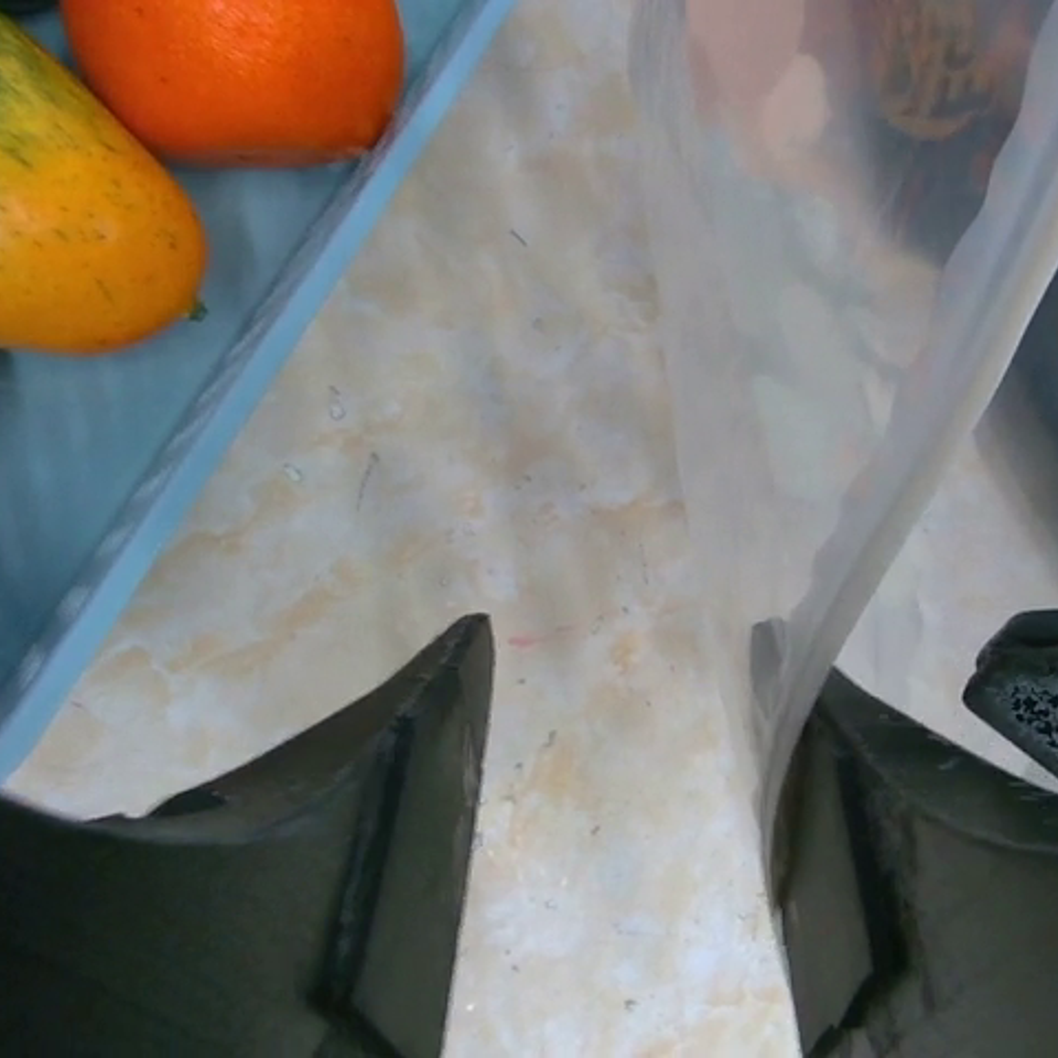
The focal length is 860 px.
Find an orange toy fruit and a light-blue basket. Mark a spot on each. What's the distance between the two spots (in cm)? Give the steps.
Orange toy fruit: at (221, 82), depth ≈ 19.3 cm
Light-blue basket: at (65, 468), depth ≈ 22.4 cm
Offset across the image ≈ 10.1 cm
Depth offset = 22.4 - 19.3 = 3.1 cm
Distance = √(offset across the image² + depth offset²) = √(10.1² + 3.1²) = 10.6 cm
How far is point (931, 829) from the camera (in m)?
0.06
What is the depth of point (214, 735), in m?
0.24
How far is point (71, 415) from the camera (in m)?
0.23
